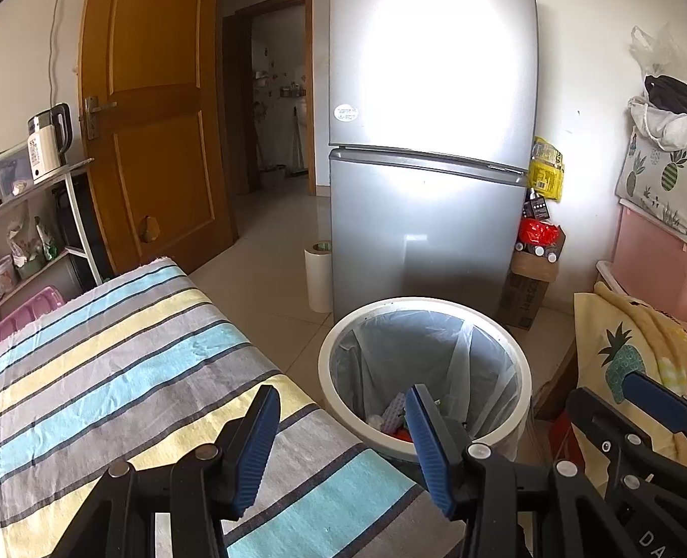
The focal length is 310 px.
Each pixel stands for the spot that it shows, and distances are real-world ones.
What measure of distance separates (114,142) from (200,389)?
1226mm

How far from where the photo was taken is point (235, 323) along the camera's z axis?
113.1cm

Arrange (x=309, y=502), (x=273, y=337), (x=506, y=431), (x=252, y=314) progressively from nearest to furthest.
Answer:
1. (x=309, y=502)
2. (x=506, y=431)
3. (x=273, y=337)
4. (x=252, y=314)

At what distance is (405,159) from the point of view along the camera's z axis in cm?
66.8

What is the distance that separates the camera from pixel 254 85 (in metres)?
2.880

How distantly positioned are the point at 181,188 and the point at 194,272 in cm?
44.9

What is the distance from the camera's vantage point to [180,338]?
29.3 cm

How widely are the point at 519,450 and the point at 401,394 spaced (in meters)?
0.508

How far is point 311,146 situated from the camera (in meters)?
2.511

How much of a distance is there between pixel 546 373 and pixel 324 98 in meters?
2.433

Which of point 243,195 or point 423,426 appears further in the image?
point 243,195

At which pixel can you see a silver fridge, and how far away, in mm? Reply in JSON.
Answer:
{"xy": [430, 160], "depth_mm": 647}

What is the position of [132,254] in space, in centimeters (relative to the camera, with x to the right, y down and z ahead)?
(-92.1, -13.3, 113.2)

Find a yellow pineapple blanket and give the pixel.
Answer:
[621, 357]

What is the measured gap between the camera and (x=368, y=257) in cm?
82.7

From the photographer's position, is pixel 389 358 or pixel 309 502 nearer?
pixel 309 502

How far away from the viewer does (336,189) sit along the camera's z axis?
774 mm

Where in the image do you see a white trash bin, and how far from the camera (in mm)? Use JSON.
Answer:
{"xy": [425, 306], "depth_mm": 421}

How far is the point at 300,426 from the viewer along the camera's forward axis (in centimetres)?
21.0

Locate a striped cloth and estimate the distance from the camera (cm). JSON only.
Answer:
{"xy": [97, 362], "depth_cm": 25.6}

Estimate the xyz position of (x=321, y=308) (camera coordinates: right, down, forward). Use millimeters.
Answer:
(-83, 112, 1178)
